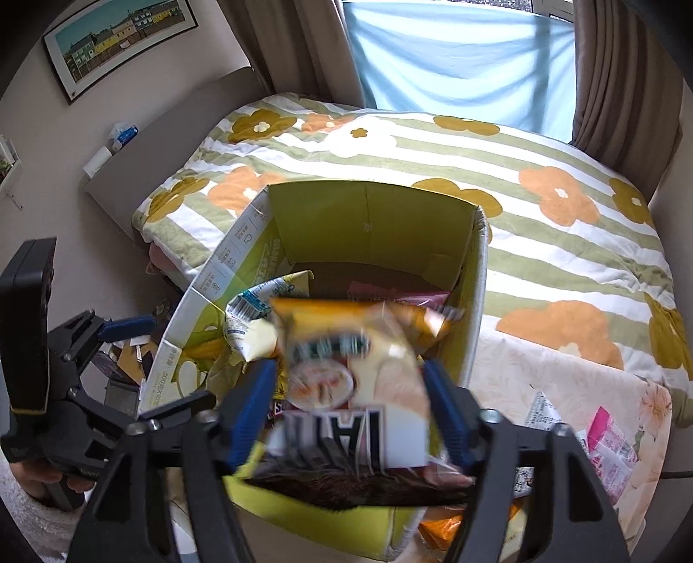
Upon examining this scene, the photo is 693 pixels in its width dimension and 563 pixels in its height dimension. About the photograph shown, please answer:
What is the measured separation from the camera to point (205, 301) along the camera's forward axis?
0.818 feet

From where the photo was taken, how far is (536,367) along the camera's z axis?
0.24m

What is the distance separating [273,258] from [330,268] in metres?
0.08

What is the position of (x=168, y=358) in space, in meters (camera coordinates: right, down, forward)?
(-0.175, 0.064, 0.213)

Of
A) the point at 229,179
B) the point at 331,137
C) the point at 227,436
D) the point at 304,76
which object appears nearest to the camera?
the point at 227,436

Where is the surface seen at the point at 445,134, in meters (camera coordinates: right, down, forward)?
(0.349, -0.560, 0.773)

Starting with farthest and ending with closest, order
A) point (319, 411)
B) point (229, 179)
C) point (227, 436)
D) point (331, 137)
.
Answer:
point (331, 137), point (229, 179), point (319, 411), point (227, 436)

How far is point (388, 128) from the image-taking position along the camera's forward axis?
33.10 inches

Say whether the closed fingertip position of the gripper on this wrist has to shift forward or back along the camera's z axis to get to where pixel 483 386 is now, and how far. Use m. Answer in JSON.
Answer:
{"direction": "forward", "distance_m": 0.115}

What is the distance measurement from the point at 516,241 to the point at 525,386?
0.42 m

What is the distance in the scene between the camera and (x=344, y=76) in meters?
1.01

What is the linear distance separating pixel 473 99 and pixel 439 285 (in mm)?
1202

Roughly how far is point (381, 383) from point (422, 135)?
94.9cm

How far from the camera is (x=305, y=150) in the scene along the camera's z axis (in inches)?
35.00

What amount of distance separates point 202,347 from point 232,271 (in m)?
0.09

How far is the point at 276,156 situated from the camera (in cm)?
86.2

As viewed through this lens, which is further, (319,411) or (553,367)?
(553,367)

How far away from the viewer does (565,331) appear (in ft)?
1.14

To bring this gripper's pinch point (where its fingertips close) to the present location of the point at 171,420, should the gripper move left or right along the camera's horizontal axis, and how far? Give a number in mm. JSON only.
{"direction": "left", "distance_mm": 96}

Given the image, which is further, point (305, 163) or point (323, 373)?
point (305, 163)

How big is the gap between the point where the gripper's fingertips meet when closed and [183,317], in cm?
19.1

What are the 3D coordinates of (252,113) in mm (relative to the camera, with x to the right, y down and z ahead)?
(-440, -838, 977)

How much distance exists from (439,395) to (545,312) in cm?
44.4

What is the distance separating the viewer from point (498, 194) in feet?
1.98

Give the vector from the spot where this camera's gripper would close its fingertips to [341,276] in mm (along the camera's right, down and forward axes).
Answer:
(-7, -58, 218)

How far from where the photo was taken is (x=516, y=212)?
0.56m

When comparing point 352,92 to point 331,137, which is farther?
point 352,92
